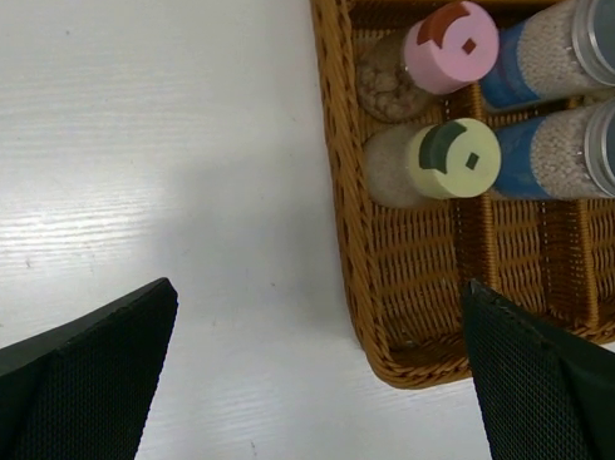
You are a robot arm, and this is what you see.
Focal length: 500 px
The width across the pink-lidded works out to 6 cm.
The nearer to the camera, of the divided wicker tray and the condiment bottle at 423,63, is the condiment bottle.
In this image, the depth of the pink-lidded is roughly 28 cm.
